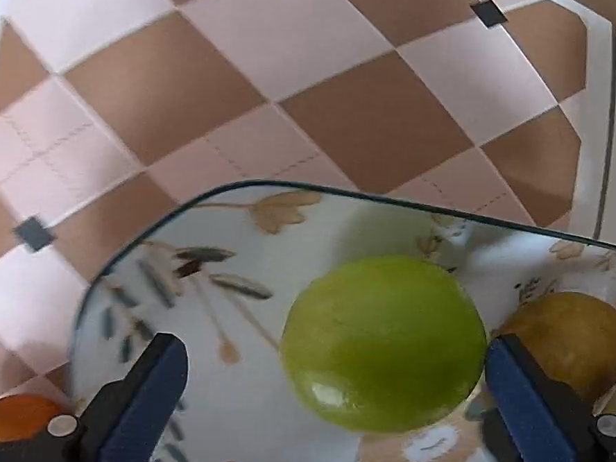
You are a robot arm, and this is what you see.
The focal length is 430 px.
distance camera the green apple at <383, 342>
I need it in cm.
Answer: about 11.4 centimetres
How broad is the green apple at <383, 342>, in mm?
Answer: about 61 millimetres
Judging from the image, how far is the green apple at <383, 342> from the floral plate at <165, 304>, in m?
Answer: about 0.073 metres
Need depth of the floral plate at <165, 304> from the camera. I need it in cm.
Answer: about 13.3 centimetres
